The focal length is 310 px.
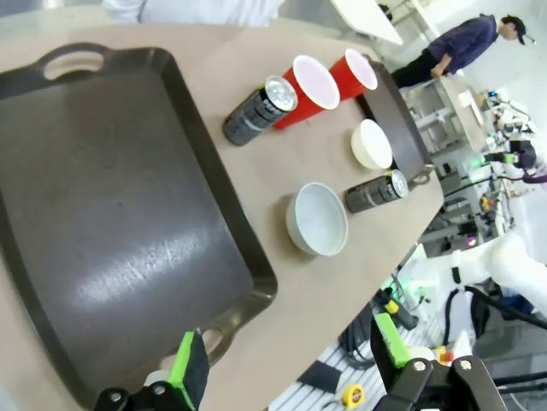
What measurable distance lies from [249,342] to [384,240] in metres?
0.40

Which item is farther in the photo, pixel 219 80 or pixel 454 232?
pixel 454 232

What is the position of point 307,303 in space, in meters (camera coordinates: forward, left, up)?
(0.458, -0.052, -0.142)

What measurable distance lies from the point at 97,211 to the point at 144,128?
4.84 inches

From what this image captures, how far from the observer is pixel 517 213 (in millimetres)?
2424

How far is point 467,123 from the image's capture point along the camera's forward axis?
1.86m

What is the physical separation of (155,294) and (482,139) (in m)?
2.70

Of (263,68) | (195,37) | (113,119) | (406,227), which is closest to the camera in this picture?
(113,119)

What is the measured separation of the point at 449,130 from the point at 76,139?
3.08 m

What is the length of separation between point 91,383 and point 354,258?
0.47m

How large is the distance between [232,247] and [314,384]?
0.40 m

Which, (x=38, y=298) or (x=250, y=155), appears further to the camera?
(x=250, y=155)

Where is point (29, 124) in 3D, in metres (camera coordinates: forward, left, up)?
(0.263, 0.275, 0.097)

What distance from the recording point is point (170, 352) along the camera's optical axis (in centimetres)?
30.7

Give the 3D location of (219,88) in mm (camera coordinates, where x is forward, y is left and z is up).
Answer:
(462, 86, 193)

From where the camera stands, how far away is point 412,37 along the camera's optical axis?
3160 mm

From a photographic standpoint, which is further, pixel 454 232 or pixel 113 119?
pixel 454 232

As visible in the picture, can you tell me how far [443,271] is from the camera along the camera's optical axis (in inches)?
33.61

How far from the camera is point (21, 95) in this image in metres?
0.26

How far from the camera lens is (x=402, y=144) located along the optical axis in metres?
0.85

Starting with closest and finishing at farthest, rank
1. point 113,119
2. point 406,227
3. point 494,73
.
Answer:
point 113,119, point 406,227, point 494,73

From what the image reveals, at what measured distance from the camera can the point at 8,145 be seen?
0.797 ft

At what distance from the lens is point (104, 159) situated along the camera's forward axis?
12.47 inches
